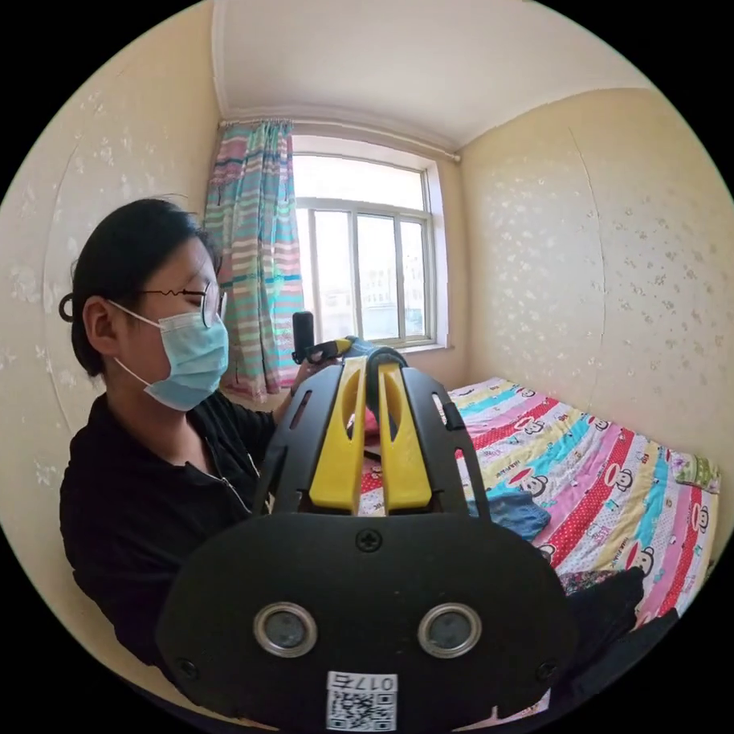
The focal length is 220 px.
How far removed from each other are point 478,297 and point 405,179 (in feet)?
4.852

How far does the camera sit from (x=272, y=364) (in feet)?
4.745

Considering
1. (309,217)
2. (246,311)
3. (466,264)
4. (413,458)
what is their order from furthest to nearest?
(466,264) → (309,217) → (246,311) → (413,458)

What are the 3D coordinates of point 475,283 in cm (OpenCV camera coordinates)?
(112.1, -85.5, 206.7)

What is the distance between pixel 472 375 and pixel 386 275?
1.404 m

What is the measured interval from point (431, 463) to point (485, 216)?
8.141ft

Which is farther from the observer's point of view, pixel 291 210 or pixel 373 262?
pixel 373 262

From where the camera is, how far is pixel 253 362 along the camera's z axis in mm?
1347

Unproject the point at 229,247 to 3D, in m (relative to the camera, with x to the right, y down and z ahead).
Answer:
(-0.936, -0.809, 1.232)

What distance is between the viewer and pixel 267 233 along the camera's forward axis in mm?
1309

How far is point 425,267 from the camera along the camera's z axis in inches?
86.10

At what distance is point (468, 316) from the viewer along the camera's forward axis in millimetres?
2233

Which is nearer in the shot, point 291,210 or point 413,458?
point 413,458

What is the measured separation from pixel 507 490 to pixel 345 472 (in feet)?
3.479

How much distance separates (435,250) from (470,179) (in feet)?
2.966

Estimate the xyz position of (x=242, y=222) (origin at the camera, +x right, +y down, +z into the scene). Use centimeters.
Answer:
(-81.8, -95.5, 116.7)

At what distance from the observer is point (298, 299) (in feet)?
5.019

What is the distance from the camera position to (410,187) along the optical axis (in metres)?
1.914

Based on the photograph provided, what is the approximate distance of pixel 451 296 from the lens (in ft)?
6.945

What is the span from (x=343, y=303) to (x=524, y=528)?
1.982m

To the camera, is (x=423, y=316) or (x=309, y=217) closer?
(x=309, y=217)

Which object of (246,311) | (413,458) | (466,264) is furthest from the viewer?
(466,264)

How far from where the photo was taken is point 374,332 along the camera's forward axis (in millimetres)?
2169
